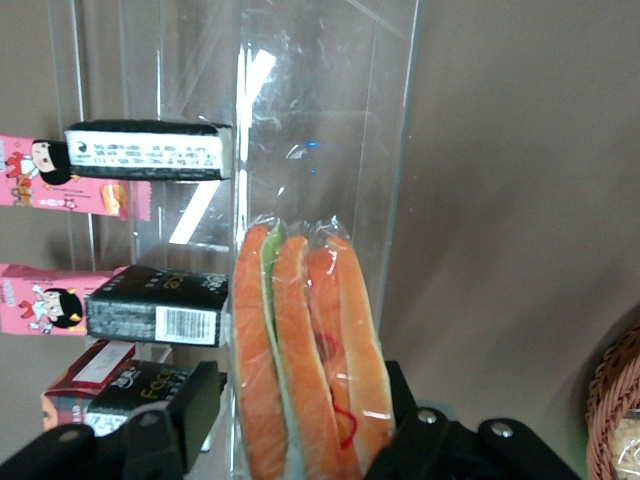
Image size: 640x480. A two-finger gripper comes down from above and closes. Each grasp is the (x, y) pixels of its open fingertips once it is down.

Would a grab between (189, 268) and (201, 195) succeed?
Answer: No

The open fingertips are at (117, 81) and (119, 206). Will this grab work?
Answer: Yes

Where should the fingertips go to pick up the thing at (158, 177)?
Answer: [[168, 100], [174, 195]]

